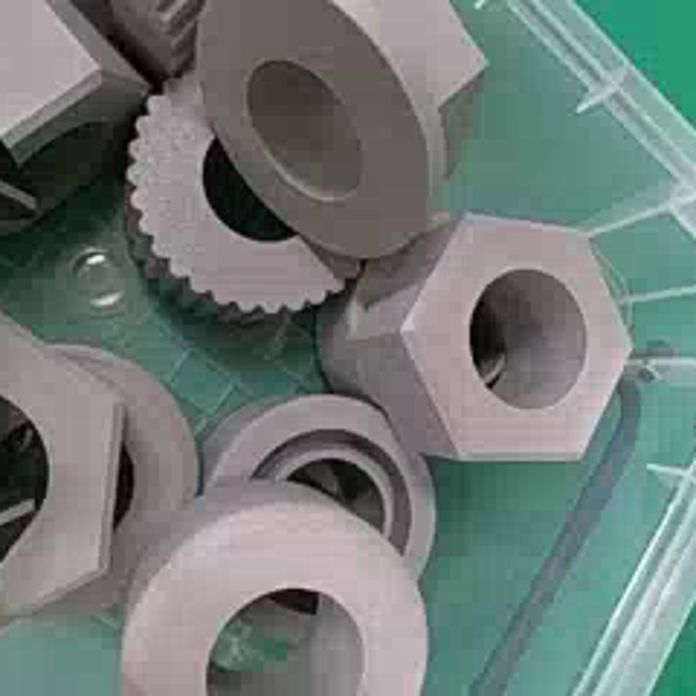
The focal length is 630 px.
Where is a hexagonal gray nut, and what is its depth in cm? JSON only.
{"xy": [450, 308], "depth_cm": 21.5}
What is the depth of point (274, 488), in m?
0.219
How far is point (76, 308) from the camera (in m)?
0.282
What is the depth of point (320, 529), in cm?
19.3
